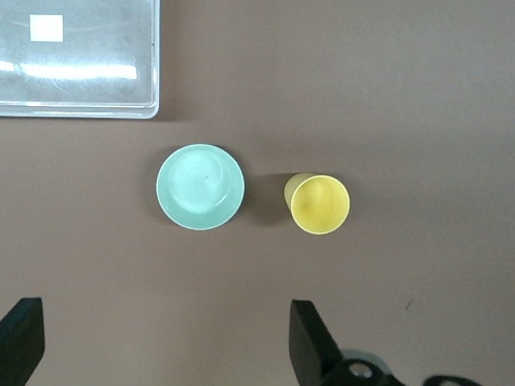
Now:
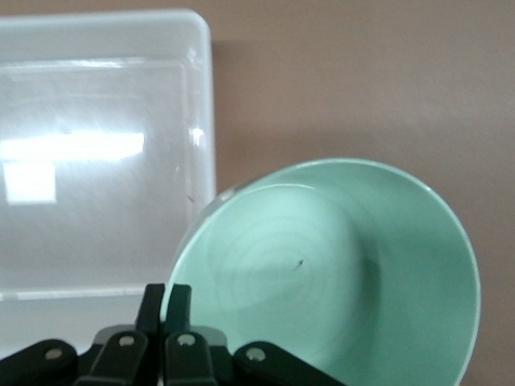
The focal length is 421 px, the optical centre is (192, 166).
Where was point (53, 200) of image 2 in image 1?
[61, 41]
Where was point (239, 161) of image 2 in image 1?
[186, 21]
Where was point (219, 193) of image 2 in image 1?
[171, 42]
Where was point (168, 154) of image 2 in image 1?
[139, 13]
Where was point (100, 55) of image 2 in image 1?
out of view
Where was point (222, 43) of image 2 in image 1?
out of view
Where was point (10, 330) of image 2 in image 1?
[32, 111]
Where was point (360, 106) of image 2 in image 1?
out of view
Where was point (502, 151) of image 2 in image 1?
[366, 27]
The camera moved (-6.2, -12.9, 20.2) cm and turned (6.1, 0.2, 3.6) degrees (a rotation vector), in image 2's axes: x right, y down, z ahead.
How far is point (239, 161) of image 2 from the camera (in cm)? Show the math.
Same point in image 1: (186, 21)
Lens distortion: small
With the camera's turn undone = (186, 21) rotated by (-6.1, -0.2, -3.6) degrees = (177, 70)
Disparity in y = 70 - 161 = -91 px
Pixels from centre = 70 - 166 = -96 px
Depth = (focal length · move down - pixels from centre · move ahead) / disparity = (421 · (-12.9) - (-96) · 20.2) / (-91) = (-5430.9 - (-1939.2)) / (-91) = -3491.7 / (-91) = 38.4 cm
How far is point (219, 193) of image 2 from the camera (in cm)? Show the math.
Same point in image 1: (171, 42)
Lens distortion: small
With the camera's turn undone = (171, 42) rotated by (-6.1, -0.2, -3.6) degrees = (164, 91)
Disparity in y = 91 - 193 = -102 px
Pixels from centre = 91 - 166 = -75 px
Depth = (focal length · move down - pixels from centre · move ahead) / disparity = (421 · (-12.9) - (-75) · 20.2) / (-102) = (-5430.9 - (-1515)) / (-102) = -3915.9 / (-102) = 38.4 cm
